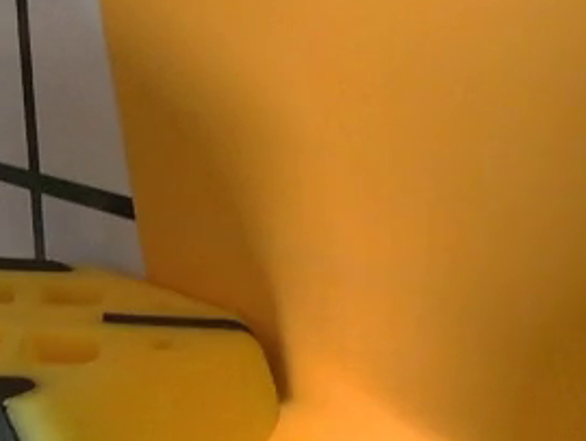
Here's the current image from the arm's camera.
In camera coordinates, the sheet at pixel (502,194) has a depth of 0.10 metres.
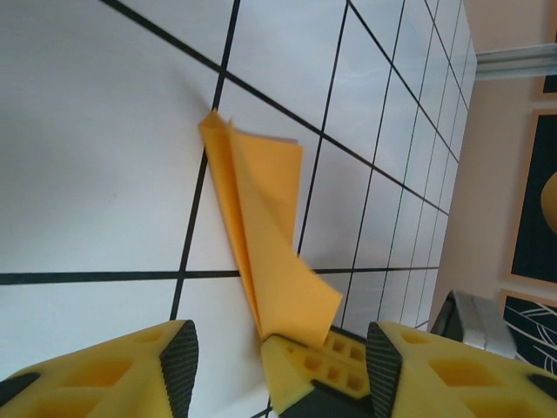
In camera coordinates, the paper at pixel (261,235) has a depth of 0.19 metres.
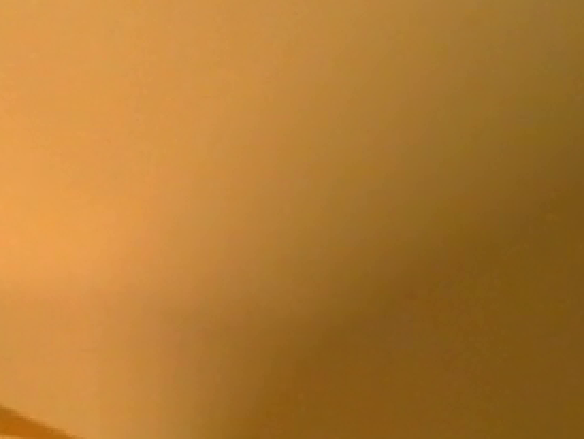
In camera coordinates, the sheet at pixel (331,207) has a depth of 0.07 metres.
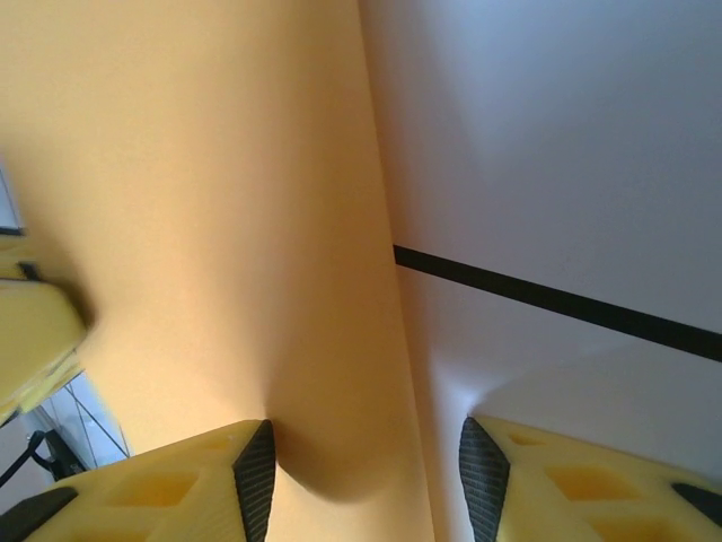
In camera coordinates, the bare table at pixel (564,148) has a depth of 0.06 metres.
